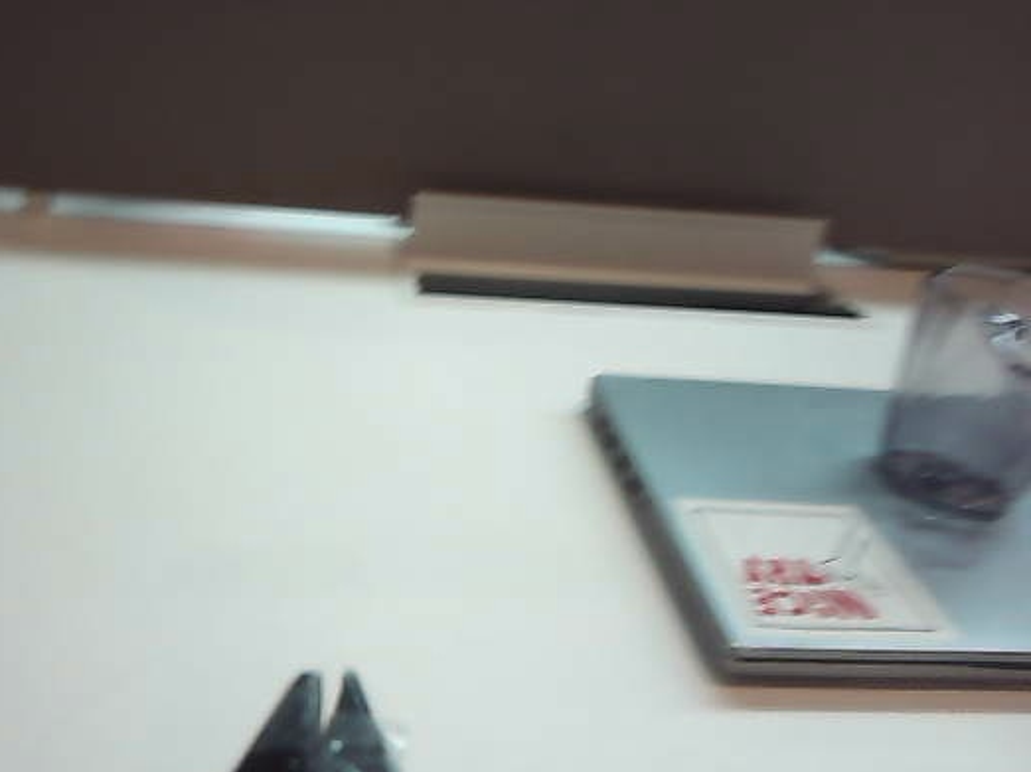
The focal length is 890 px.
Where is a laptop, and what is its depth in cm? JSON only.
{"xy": [755, 445], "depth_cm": 48.1}
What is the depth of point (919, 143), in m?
0.80
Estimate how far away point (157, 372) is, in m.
0.54
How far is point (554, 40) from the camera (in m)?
0.72
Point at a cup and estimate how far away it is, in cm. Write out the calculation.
Pixel: (956, 393)
Endpoints: (952, 267), (952, 512)
Size in pixels = 512 - 267 = 245 px
Real size: about 12.2 cm
Distance from the camera = focal length * real size / size in pixels = 890 * 12.2 / 245 = 44.3 cm
